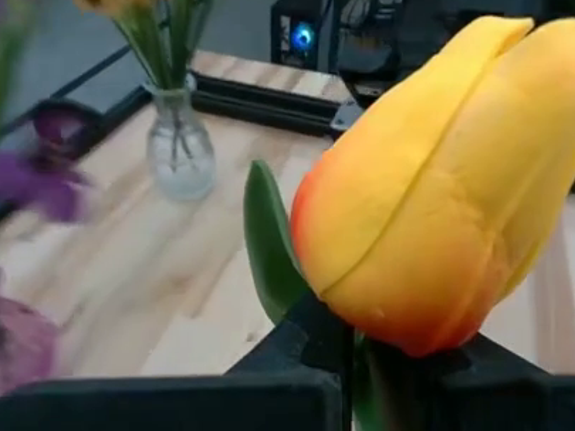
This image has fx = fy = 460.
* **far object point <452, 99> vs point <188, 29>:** Point <188, 29>.
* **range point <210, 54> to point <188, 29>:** 42 centimetres.
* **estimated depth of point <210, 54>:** 81 centimetres.
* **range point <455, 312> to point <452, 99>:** 3 centimetres.
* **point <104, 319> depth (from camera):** 41 centimetres.
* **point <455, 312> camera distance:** 7 centimetres.
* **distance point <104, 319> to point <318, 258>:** 39 centimetres.
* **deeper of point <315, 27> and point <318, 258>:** Point <315, 27>.
